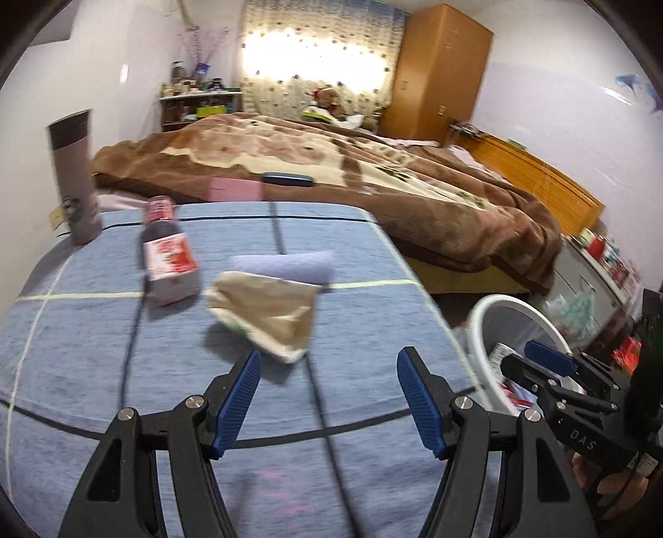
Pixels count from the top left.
(1) Between the lilac roll near (286,267) and the surface at (218,383), which is further from where the shot was taken?
Solution: lilac roll near (286,267)
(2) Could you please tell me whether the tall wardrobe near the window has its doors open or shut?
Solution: The wardrobe's doors are shut.
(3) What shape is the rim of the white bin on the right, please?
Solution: The rim of the white bin is round.
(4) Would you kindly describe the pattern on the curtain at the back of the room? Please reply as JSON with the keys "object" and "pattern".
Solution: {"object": "curtain", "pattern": "scattered small dark and golden spots on a pale background"}
